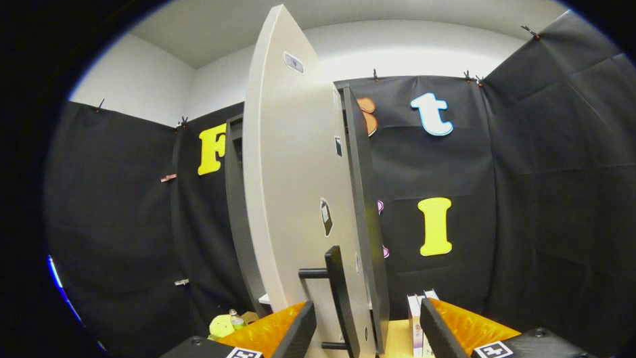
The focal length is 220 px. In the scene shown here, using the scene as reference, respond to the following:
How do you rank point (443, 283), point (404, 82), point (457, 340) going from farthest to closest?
point (404, 82), point (443, 283), point (457, 340)

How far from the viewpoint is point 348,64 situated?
43.32 inches

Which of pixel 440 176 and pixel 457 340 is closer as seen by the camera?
pixel 457 340

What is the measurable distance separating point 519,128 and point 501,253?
683 mm

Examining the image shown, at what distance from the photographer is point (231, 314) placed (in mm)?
657

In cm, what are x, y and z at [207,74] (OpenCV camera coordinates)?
(-90.9, -94.4, 138.7)

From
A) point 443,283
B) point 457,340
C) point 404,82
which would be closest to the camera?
point 457,340

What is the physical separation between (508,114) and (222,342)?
46.18 inches

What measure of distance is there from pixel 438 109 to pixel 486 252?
85.0 centimetres

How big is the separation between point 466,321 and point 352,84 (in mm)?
1182

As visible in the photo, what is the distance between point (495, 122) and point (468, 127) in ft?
0.50

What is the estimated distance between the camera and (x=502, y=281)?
666 millimetres

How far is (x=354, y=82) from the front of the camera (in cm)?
105.7

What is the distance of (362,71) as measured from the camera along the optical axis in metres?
1.07

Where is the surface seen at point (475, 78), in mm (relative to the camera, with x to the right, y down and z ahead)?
(805, -691, 884)

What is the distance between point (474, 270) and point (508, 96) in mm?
990

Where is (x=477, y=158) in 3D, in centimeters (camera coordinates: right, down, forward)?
(73.6, -14.3, 85.3)

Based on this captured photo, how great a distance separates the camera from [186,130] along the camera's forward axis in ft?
4.11

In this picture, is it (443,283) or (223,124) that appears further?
(223,124)

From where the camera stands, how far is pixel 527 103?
54.6 centimetres

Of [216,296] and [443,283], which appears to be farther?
[216,296]

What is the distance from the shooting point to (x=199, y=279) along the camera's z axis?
1081 mm

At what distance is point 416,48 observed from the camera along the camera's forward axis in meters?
1.02
